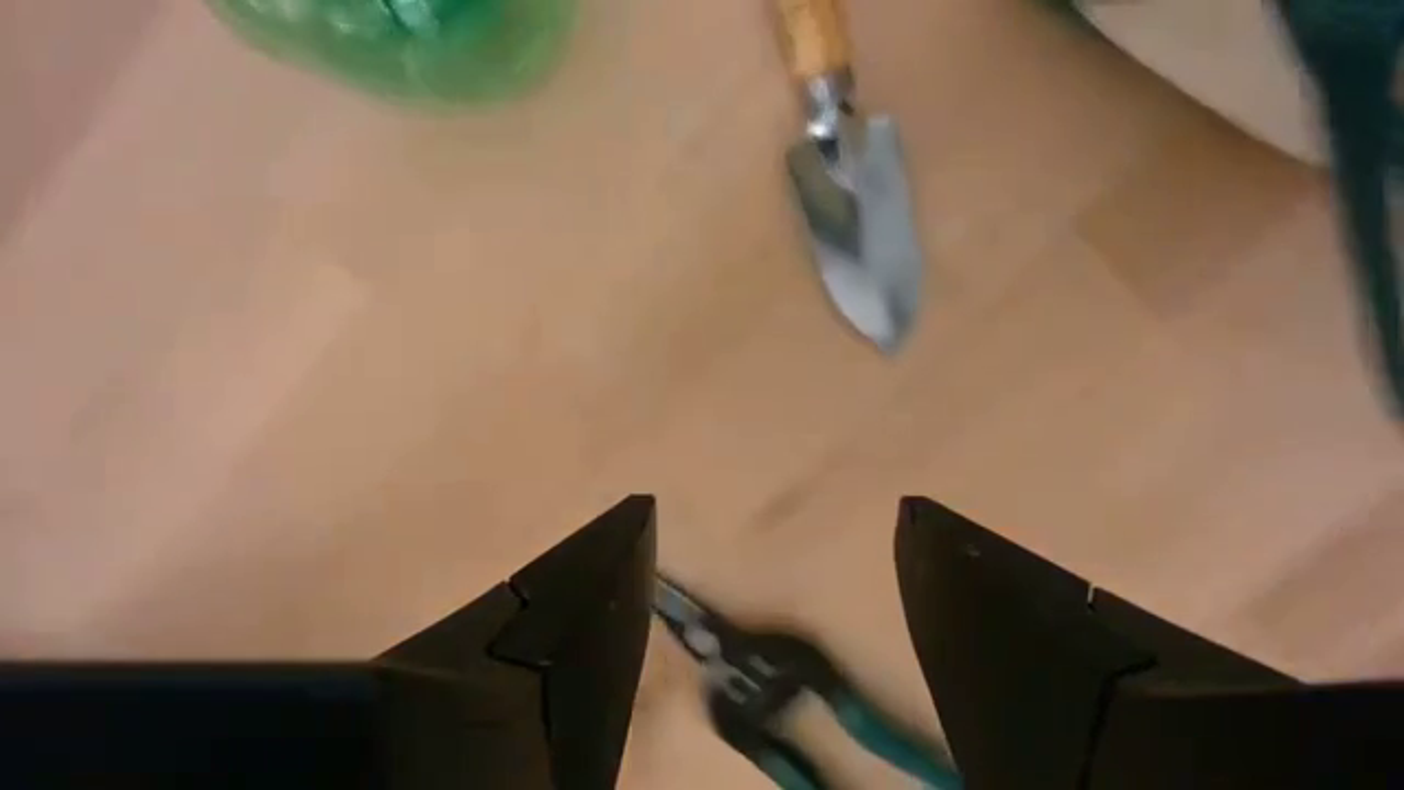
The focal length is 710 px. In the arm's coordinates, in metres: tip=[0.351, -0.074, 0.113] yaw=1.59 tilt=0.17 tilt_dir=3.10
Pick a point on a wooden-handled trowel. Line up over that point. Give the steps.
Wooden-handled trowel: at (852, 196)
Spot straight below the gripper: (738, 393)
Error right in the picture ≈ 0.033 m
Error up in the picture ≈ 0.060 m
Picture right, in the arm's axes = (cos(yaw), sin(yaw)) = (cos(1.59), sin(1.59)) = (-0.019, 1.000)
Picture up, in the arm's axes = (-sin(yaw), cos(yaw)) = (-1.000, -0.019)
Move = error right × picture right + error up × picture up = 0.033 × (-0.019, 1.000) + 0.060 × (-1.000, -0.019) = (-0.061, 0.032) m
Goal = tip + move = (0.351, -0.074) + (-0.061, 0.032) = (0.290, -0.042) m
Distance to move = √((-0.061)² + 0.032²) = 0.069 m
Lined up before the move (within 0.02 m)? 0.069 ≥ 0.02, so no
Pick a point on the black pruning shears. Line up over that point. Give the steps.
Black pruning shears: at (764, 685)
Spot straight below the gripper: (738, 393)
Error right in the picture ≈ 0.010 m
Error up in the picture ≈ -0.106 m
Picture right, in the arm's axes = (cos(yaw), sin(yaw)) = (cos(1.59), sin(1.59)) = (-0.019, 1.000)
Picture up, in the arm's axes = (-sin(yaw), cos(yaw)) = (-1.000, -0.019)
Move = error right × picture right + error up × picture up = 0.010 × (-0.019, 1.000) + (-0.106) × (-1.000, -0.019) = (0.106, 0.012) m
Goal = tip + move = (0.351, -0.074) + (0.106, 0.012) = (0.457, -0.062) m
Distance to move = √(0.106² + 0.012²) = 0.107 m
Lined up before the move (within 0.02 m)? 0.107 ≥ 0.02, so no
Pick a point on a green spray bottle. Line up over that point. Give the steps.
Green spray bottle: at (406, 40)
Spot straight below the gripper: (738, 393)
Error right in the picture ≈ -0.097 m
Error up in the picture ≈ 0.105 m
Picture right, in the arm's axes = (cos(yaw), sin(yaw)) = (cos(1.59), sin(1.59)) = (-0.019, 1.000)
Picture up, in the arm's axes = (-sin(yaw), cos(yaw)) = (-1.000, -0.019)
Move = error right × picture right + error up × picture up = -0.097 × (-0.019, 1.000) + 0.105 × (-1.000, -0.019) = (-0.103, -0.099) m
Goal = tip + move = (0.351, -0.074) + (-0.103, -0.099) = (0.248, -0.173) m
Distance to move = √((-0.103)² + (-0.099)²) = 0.143 m
Lined up before the move (within 0.02 m)? 0.143 ≥ 0.02, so no
